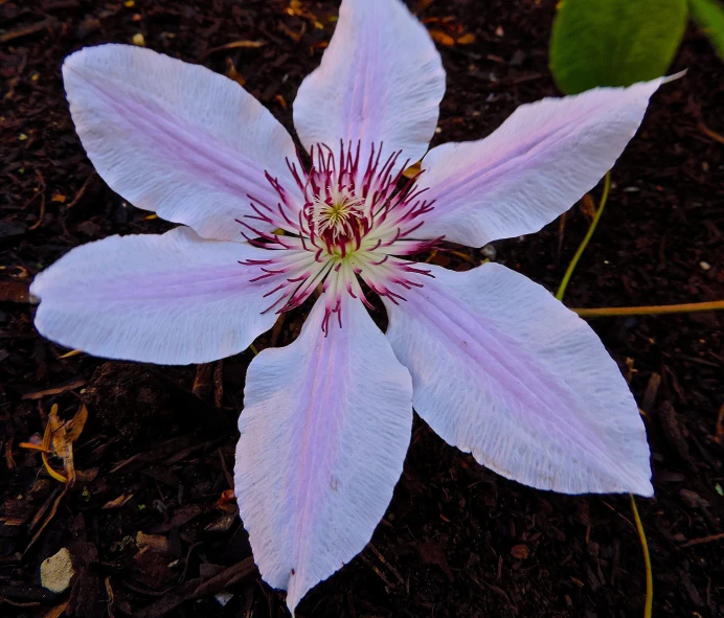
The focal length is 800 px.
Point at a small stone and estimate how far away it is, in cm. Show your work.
Position in the image: (57, 572)
Edge pixels: (50, 591), (65, 548)
Span in the image = sqrt((65 - 50)^2 + (591 - 548)^2) = 46 px
Actual span: about 1.2 cm
Depth = focal length * actual span / span in the image = 800 * 1.2 / 46 = 20.9 cm
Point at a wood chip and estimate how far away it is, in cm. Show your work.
Position in the image: (54, 390)
Edge pixels: (23, 398), (85, 382)
Span in the image = sqrt((85 - 23)^2 + (398 - 382)^2) = 64 px
Actual span: about 1.9 cm
Depth = focal length * actual span / span in the image = 800 * 1.9 / 64 = 23.8 cm
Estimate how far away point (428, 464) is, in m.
0.233
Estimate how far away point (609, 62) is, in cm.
24.2
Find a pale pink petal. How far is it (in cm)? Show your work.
Position in the image: (319, 448)
Edge pixels: (288, 604), (354, 303)
Span in the image = sqrt((354 - 288)^2 + (604 - 303)^2) = 308 px
Actual span: about 7.1 cm
Depth = focal length * actual span / span in the image = 800 * 7.1 / 308 = 18.4 cm
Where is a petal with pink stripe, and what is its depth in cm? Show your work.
Position in the image: (519, 383)
Edge pixels: (408, 293), (651, 491)
Span in the image = sqrt((651 - 408)^2 + (491 - 293)^2) = 313 px
Actual span: about 7.3 cm
Depth = focal length * actual span / span in the image = 800 * 7.3 / 313 = 18.7 cm
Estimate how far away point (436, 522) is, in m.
0.227
